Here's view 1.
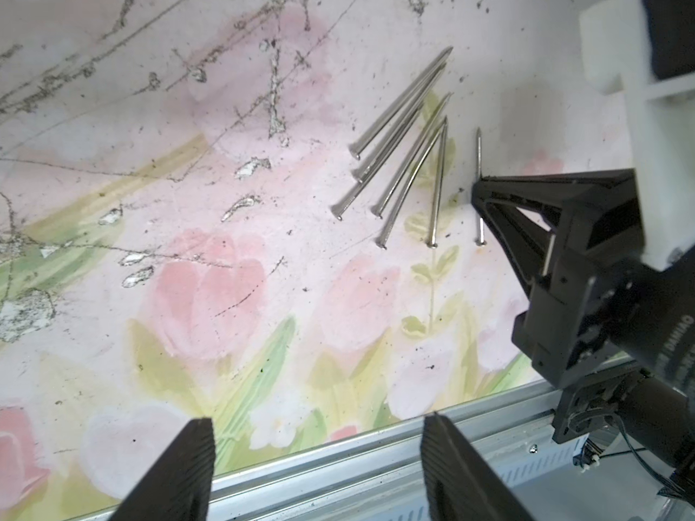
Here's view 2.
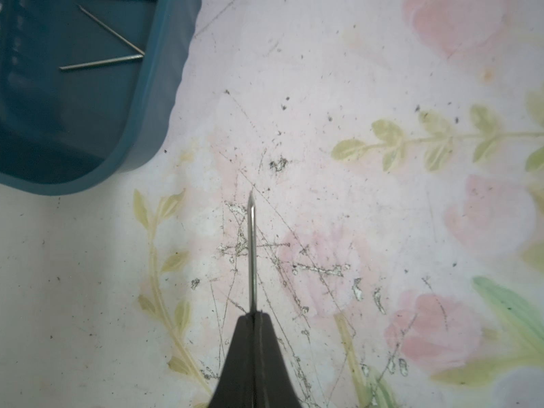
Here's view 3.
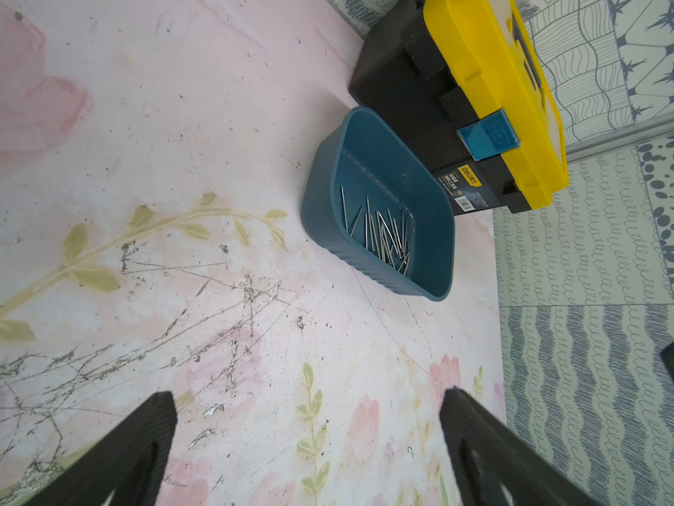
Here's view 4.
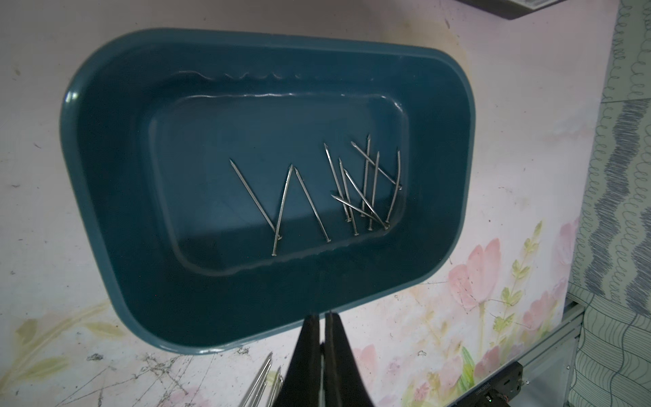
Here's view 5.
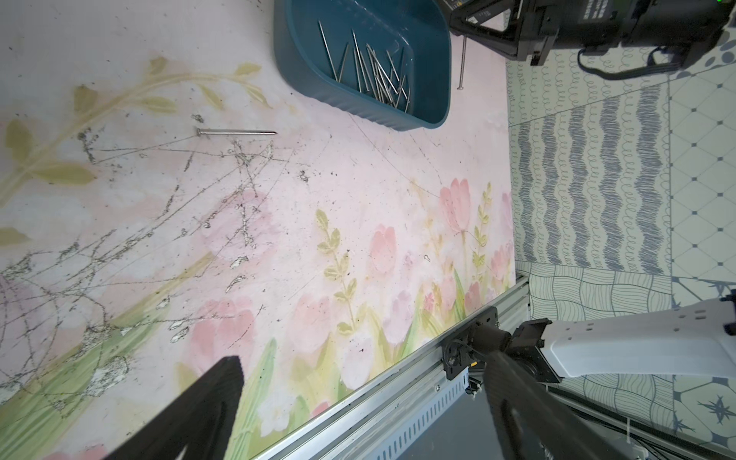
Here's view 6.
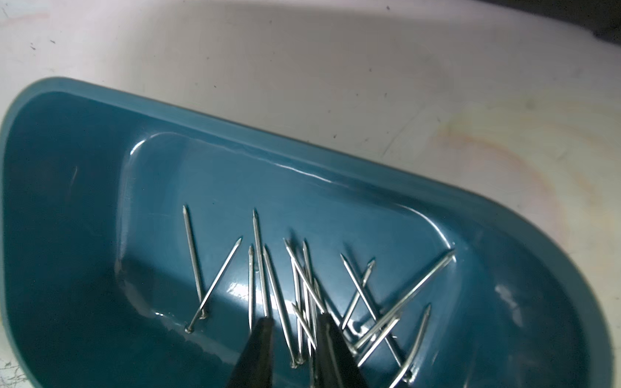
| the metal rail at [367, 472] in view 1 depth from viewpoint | 12.1 in |
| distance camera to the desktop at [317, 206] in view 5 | 12.3 in |
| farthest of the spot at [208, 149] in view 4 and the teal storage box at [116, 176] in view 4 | the spot at [208, 149] in view 4 |
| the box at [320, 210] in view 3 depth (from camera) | 11.3 in |
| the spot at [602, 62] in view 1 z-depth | 5.2 in |
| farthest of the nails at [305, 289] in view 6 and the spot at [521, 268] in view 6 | the nails at [305, 289] in view 6 |
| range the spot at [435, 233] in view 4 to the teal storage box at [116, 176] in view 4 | 9.3 in |
